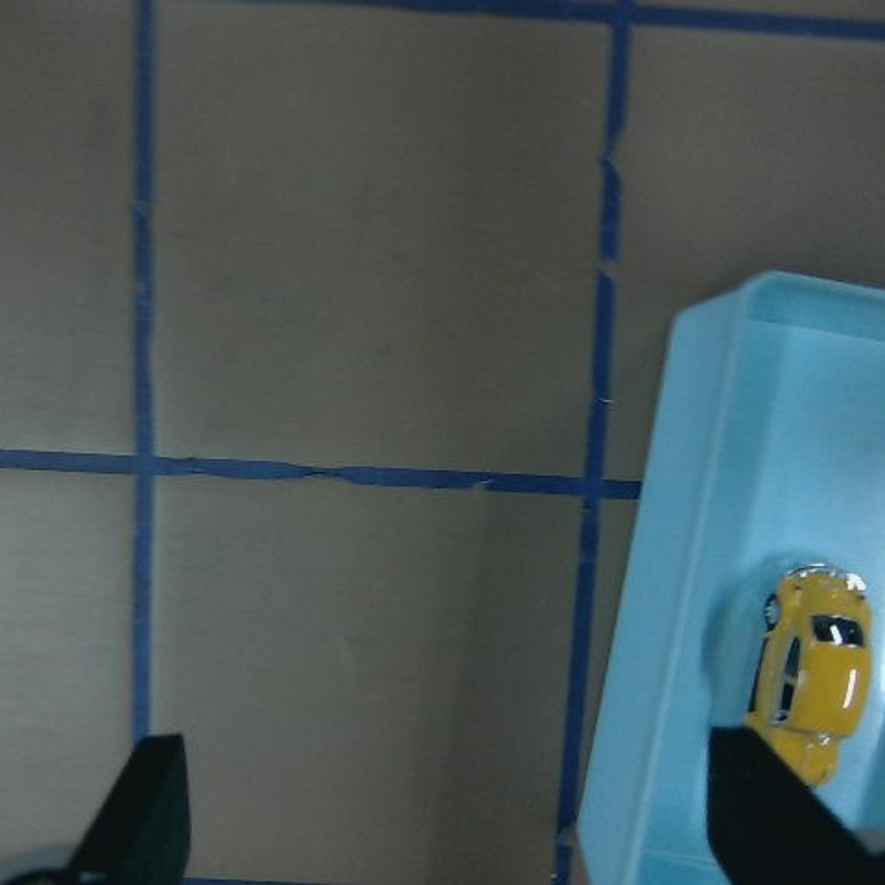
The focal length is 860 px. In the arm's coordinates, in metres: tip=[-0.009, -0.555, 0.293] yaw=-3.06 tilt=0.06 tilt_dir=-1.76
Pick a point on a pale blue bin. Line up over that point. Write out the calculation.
Pale blue bin: pixel (810, 432)
Spot straight below the gripper: (394, 520)
Offset right in the image ~ 0.219 m
Offset up in the image ~ 0.042 m
Image right, in the arm's axes = (cos(yaw), sin(yaw)) = (cos(-3.06), sin(-3.06)) = (-0.997, -0.082)
Image up, in the arm's axes = (-sin(yaw), cos(yaw)) = (0.082, -0.997)
Move = offset right * image right + offset up * image up = 0.219 * (-0.997, -0.082) + 0.042 * (0.082, -0.997) = (-0.215, -0.060) m
New position = tip + move = (-0.009, -0.555) + (-0.215, -0.060) = (-0.224, -0.615) m
Distance to move = sqrt((-0.215)**2 + (-0.060)**2) = 0.223 m
Lined up before the move (within 0.02 m)? 0.223 >= 0.02, so no
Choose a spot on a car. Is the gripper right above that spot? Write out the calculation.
Car: pixel (810, 690)
Spot straight below the gripper: (394, 520)
Offset right in the image ~ 0.206 m
Offset up in the image ~ -0.086 m
Image right, in the arm's axes = (cos(yaw), sin(yaw)) = (cos(-3.06), sin(-3.06)) = (-0.997, -0.082)
Image up, in the arm's axes = (-sin(yaw), cos(yaw)) = (0.082, -0.997)
Move = offset right * image right + offset up * image up = 0.206 * (-0.997, -0.082) + (-0.086) * (0.082, -0.997) = (-0.212, 0.069) m
New position = tip + move = (-0.009, -0.555) + (-0.212, 0.069) = (-0.221, -0.486) m
Distance to move = sqrt((-0.212)**2 + 0.069**2) = 0.223 m
Lined up (within 0.02 m)? 0.223 >= 0.02, so no
